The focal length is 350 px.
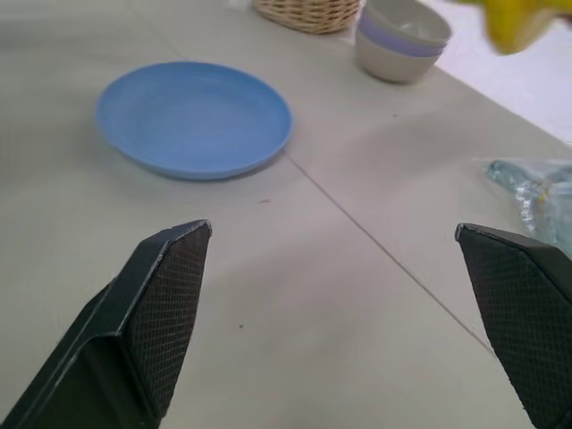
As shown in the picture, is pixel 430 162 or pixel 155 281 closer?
pixel 155 281

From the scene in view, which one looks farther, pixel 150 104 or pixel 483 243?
pixel 150 104

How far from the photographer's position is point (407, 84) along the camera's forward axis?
1.889 feet

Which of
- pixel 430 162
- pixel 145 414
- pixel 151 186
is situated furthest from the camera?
pixel 430 162

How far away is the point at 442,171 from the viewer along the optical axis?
446 millimetres

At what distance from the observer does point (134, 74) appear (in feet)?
1.298

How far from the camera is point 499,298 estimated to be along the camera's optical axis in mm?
82

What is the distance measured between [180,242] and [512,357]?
3.10 inches

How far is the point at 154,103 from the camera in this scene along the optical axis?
1.322ft

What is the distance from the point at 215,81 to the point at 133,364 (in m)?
0.430

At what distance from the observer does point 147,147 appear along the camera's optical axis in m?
0.359

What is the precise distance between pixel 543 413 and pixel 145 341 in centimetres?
7.7

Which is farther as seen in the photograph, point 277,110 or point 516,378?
point 277,110

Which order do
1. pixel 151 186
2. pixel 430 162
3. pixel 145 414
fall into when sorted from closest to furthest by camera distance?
1. pixel 145 414
2. pixel 151 186
3. pixel 430 162

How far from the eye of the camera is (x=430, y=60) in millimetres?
519

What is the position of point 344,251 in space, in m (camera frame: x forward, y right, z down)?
(0.333, 0.059, 0.035)

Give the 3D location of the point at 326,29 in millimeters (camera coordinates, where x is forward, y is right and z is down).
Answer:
(602, 78, -319)

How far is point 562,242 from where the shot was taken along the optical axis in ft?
1.147

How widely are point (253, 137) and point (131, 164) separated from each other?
132mm

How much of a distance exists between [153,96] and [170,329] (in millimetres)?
390

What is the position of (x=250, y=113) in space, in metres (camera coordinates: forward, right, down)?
(0.422, -0.037, -0.121)

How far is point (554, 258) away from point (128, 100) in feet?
1.354

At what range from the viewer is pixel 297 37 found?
0.626 meters
